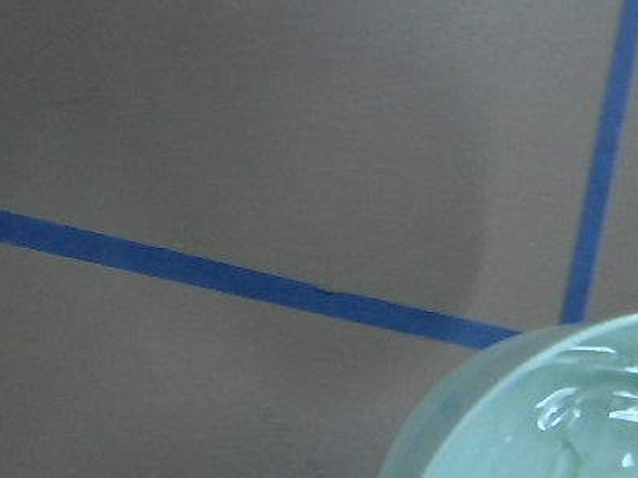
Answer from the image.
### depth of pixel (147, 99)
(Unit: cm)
24.8

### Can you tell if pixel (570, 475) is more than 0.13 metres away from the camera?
Yes

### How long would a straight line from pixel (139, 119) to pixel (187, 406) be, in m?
0.100

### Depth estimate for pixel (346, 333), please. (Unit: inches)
10.6

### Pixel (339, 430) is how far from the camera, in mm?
272

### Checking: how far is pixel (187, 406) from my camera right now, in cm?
26.1

